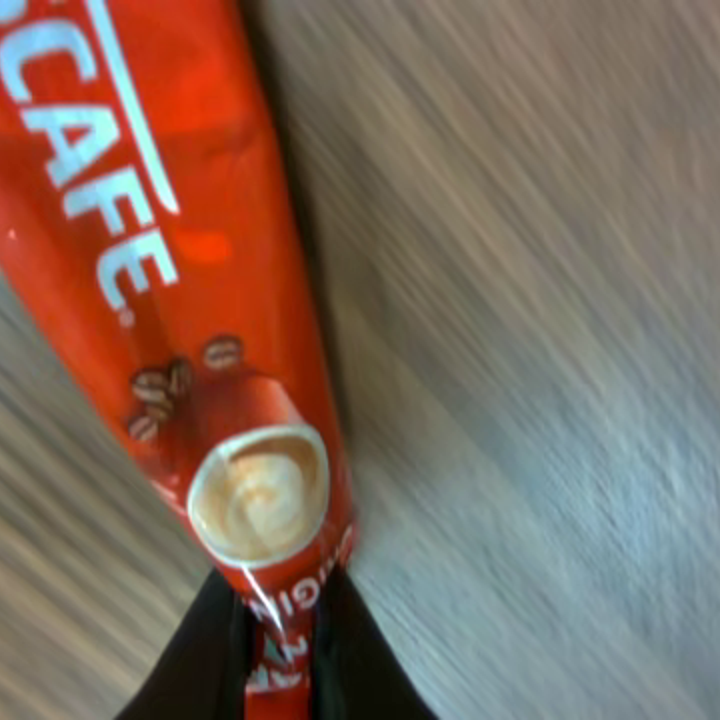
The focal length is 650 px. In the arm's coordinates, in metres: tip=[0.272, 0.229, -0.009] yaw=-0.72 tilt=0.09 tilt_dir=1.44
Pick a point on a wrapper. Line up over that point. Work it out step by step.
Wrapper: pixel (85, 107)
Where the gripper would land: (280, 596)
Gap right in the image ≈ -0.020 m
Gap up in the image ≈ 0.066 m
Image right, in the arm's axes = (cos(yaw), sin(yaw)) = (cos(-0.72), sin(-0.72)) = (0.752, -0.659)
Image up, in the arm's axes = (-sin(yaw), cos(yaw)) = (0.659, 0.752)
Move = gap right × image right + gap up × image up = -0.020 × (0.752, -0.659) + 0.066 × (0.659, 0.752) = (0.028, 0.063) m
Target = tip + move = (0.272, 0.229) + (0.028, 0.063) = (0.300, 0.292) m
Distance to move = √(0.028² + 0.063²) = 0.069 m
Lined up to begin with (within 0.02 m)? 0.069 ≥ 0.02, so no
